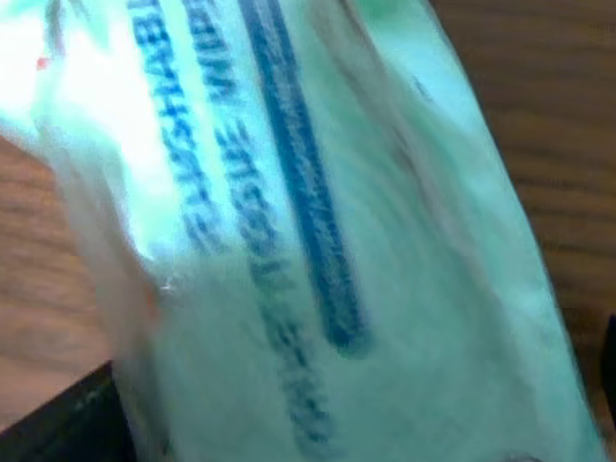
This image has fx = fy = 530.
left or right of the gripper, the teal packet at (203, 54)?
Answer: left
